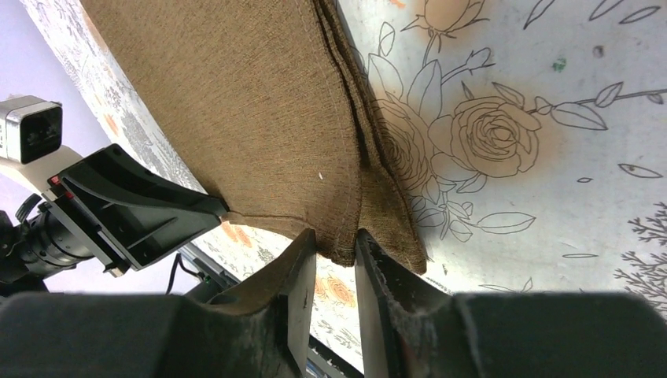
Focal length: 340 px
(1) How far from the camera would you say point (430,224) is? Use a full sentence.
Solution: Seen from the camera, point (430,224) lies at a depth of 138 mm.
(2) hey which is further back, point (27,98) or point (595,224)
Use a full sentence.
Solution: For point (27,98) versus point (595,224), the deeper object is point (27,98).
(3) farther from camera: point (399,195) than point (152,259)? Write 1 for yes and 0 for no.
Solution: 0
